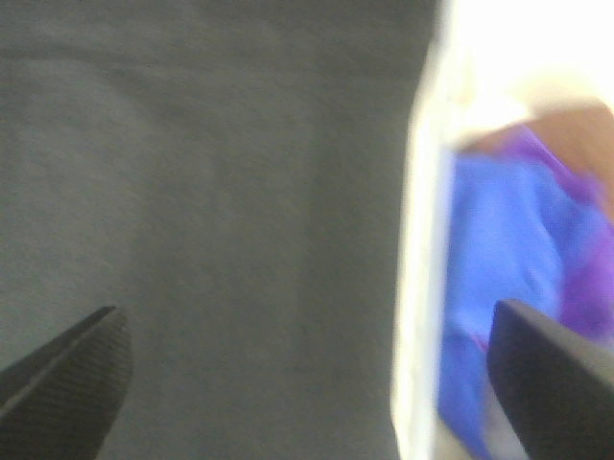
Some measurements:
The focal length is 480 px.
Which one is deeper in the image, the spot at pixel x=228, y=267 or the towel near x=499, y=249?
(1) the towel near x=499, y=249
(2) the spot at pixel x=228, y=267
2
How far back from the lens is the spot at pixel x=195, y=439?
(1) 641 mm
(2) 428 mm
2
What is the Euclidean distance between the spot at pixel x=387, y=54 and the towel near x=499, y=249?
(1) 148 mm
(2) 219 mm
2
Does the spot at pixel x=409, y=403 or the spot at pixel x=153, y=174 sit farther from the camera?
(1) the spot at pixel x=409, y=403
(2) the spot at pixel x=153, y=174
2
